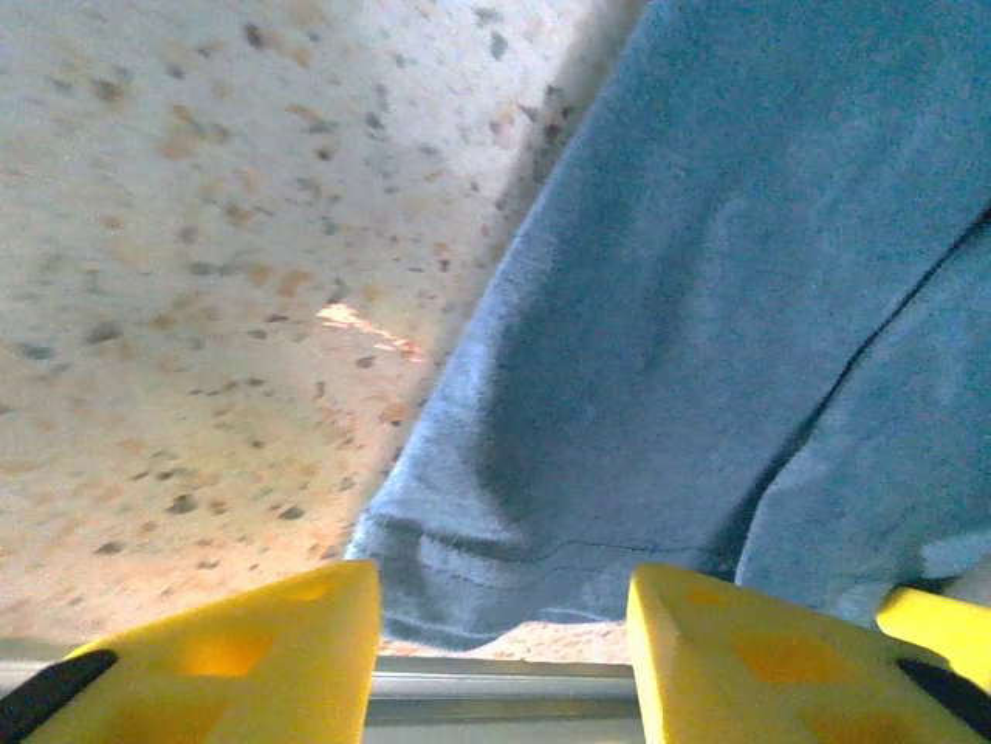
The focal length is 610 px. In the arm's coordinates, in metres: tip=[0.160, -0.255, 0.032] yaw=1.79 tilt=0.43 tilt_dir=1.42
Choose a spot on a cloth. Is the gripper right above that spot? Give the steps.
Cloth: at (717, 371)
Spot straight below the gripper: (464, 511)
Offset right in the image: about 0.053 m
Offset up in the image: about 0.015 m
Image right, in the arm's axes = (cos(yaw), sin(yaw)) = (cos(1.79), sin(1.79)) = (-0.217, 0.976)
Image up, in the arm's axes = (-sin(yaw), cos(yaw)) = (-0.976, -0.217)
Move = offset right * image right + offset up * image up = 0.053 * (-0.217, 0.976) + 0.015 * (-0.976, -0.217) = (-0.026, 0.048) m
New position = tip + move = (0.160, -0.255) + (-0.026, 0.048) = (0.134, -0.207) m
Distance to move = sqrt((-0.026)^2 + 0.048^2) = 0.055 m
Lined up (within 0.02 m)? 0.055 >= 0.02, so no
